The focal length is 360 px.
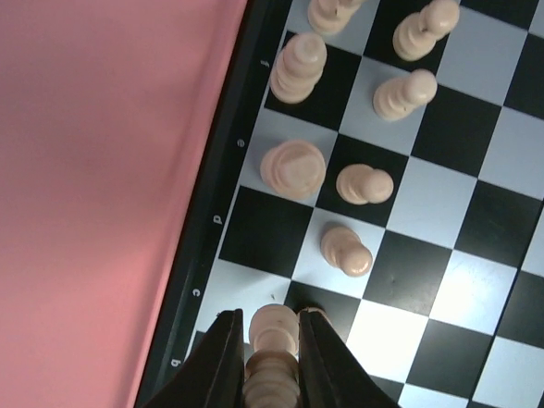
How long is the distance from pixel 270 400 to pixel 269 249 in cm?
7.8

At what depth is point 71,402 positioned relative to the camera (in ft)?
0.527

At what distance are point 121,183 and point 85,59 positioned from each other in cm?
5.3

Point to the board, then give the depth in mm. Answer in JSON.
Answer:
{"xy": [458, 294], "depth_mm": 156}

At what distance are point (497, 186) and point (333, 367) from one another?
129 mm

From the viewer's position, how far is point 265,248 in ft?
0.486

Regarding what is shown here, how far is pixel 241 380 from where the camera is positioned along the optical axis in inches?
3.28

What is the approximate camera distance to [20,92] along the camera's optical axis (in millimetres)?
147

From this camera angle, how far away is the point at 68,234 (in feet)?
0.505

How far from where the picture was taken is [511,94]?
0.150m

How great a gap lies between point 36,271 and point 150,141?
7.5 centimetres

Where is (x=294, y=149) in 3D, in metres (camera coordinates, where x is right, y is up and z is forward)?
(0.006, 0.015, 0.099)

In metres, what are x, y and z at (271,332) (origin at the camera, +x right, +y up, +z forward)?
(0.000, -0.038, 0.106)

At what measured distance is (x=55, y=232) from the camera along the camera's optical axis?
154 millimetres

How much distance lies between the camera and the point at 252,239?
14.8cm

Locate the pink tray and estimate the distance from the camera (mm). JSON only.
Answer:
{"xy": [88, 183], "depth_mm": 153}
